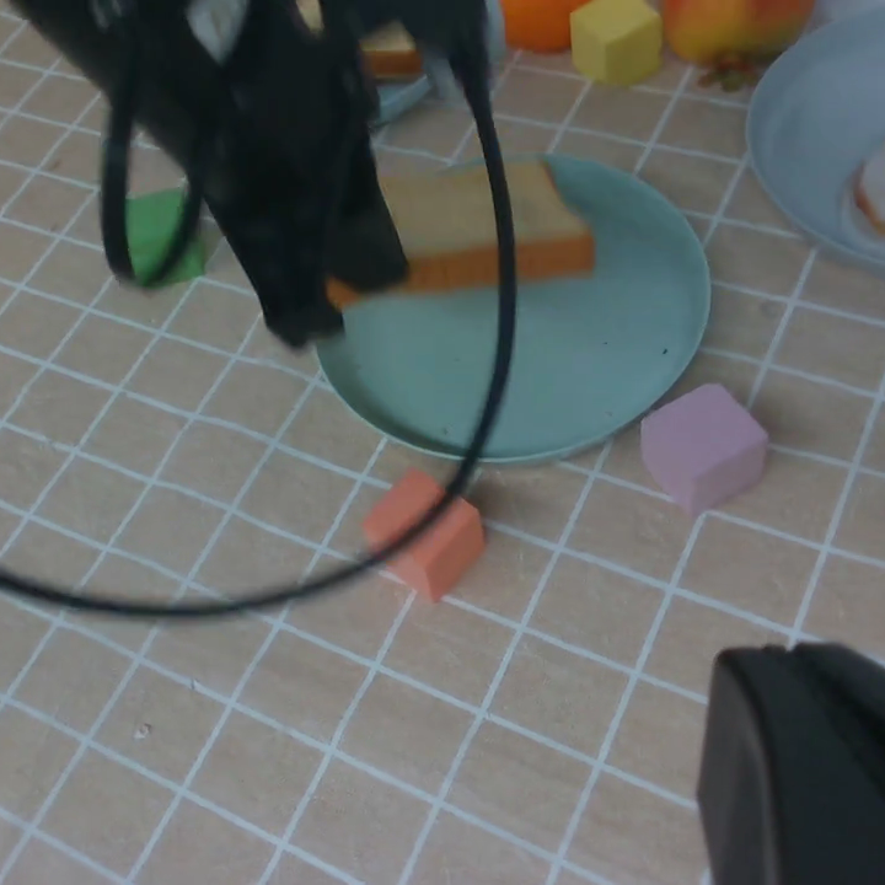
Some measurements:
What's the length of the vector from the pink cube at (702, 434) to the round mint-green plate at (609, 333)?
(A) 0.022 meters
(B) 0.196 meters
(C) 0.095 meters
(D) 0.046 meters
C

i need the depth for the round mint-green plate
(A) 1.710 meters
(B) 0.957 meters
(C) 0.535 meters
C

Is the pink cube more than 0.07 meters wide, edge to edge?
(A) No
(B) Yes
A

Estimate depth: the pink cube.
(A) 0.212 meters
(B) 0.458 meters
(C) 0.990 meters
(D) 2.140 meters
B

